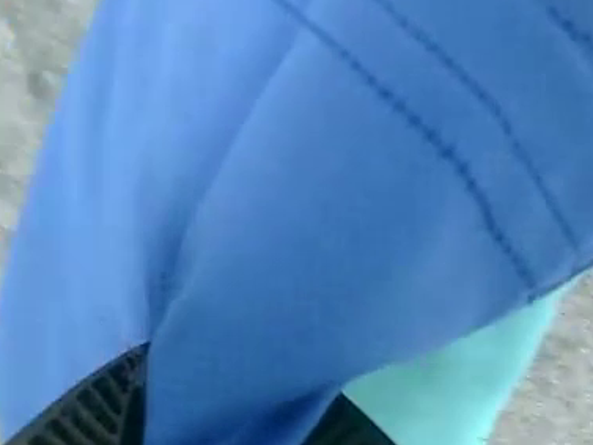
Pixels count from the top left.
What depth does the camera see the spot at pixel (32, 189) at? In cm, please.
Close to 21.0 centimeters.
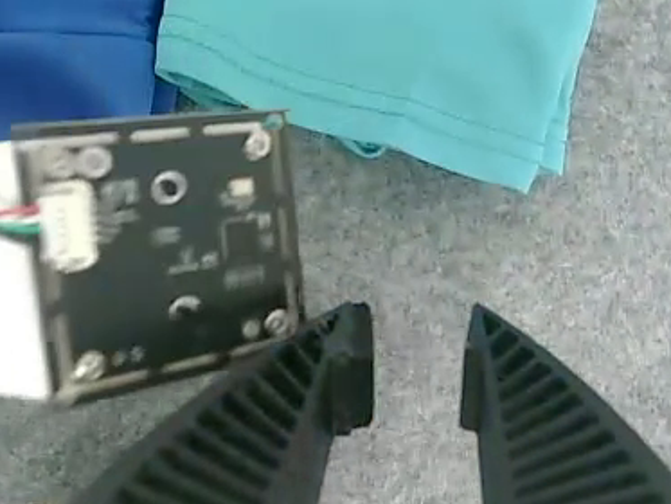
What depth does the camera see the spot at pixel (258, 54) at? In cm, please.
Close to 24.7 centimeters.
